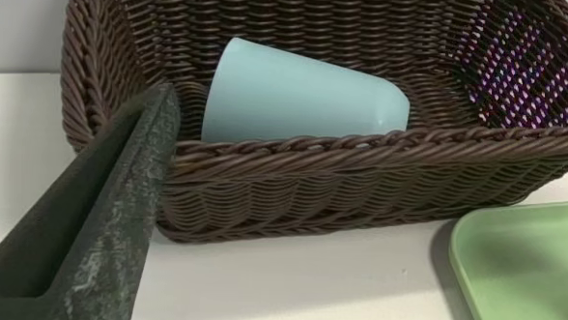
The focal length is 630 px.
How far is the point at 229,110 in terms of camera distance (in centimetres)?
32.5

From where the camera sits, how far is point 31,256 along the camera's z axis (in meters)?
0.083

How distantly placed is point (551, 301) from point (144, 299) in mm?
219

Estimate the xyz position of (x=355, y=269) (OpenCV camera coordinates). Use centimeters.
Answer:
(4.1, 6.0, 34.8)

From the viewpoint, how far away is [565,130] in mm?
297

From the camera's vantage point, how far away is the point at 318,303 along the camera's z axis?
13.06 inches

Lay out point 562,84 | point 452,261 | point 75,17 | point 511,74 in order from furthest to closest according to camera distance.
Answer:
point 511,74, point 562,84, point 452,261, point 75,17

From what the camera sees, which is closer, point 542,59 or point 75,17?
point 75,17

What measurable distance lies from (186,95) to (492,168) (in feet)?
0.684

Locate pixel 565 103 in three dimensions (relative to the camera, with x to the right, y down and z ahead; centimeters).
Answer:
(17.4, -3.4, 36.5)

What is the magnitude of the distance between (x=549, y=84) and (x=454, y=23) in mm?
99

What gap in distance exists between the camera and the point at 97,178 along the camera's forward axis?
3.76 inches

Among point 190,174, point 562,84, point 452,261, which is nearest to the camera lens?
point 190,174

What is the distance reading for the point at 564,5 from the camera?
37.8cm

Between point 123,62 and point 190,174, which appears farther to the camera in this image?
point 123,62

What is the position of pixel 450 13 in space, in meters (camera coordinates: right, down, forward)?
(0.124, -0.109, 0.446)

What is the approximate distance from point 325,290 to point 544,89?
0.191m

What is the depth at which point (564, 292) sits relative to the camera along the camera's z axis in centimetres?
34.2

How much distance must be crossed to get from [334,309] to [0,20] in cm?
28.4

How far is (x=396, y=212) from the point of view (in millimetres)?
358

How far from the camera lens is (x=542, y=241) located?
368mm

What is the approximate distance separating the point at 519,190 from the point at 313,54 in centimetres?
17.6

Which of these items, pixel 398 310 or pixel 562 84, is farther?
pixel 562 84
